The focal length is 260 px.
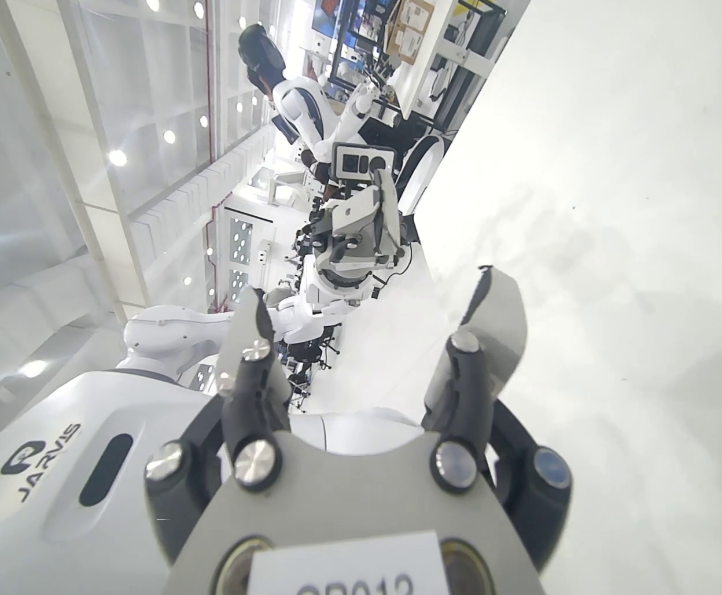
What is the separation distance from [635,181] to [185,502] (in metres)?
0.287

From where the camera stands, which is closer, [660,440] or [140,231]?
[660,440]

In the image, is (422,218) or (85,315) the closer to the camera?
(422,218)

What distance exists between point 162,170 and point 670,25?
5.358 metres

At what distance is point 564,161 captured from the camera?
0.220 metres

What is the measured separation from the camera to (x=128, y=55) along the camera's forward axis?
3.060m

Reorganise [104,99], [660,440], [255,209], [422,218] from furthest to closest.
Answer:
[255,209] → [104,99] → [422,218] → [660,440]

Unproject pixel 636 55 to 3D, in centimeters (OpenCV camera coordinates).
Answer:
(21.3, -18.7, 17.1)

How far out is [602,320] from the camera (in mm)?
172

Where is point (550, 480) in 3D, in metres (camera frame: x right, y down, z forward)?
(0.050, 0.047, 0.067)

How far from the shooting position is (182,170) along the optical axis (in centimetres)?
436.3

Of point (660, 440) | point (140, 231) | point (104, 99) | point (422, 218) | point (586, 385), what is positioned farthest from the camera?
point (140, 231)

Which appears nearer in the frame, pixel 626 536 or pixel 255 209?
pixel 626 536

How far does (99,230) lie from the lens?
3.376 m

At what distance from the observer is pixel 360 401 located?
129.06 inches

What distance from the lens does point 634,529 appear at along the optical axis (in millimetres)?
138

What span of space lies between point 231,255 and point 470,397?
599.2 cm

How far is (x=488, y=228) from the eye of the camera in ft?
1.021

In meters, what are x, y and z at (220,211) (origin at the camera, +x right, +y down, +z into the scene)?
(-2.690, -1.673, 5.047)

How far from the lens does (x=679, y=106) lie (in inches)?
5.63

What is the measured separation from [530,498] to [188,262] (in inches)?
230.08

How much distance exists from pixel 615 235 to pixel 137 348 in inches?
26.19

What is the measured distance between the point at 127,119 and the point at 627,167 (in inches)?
194.78
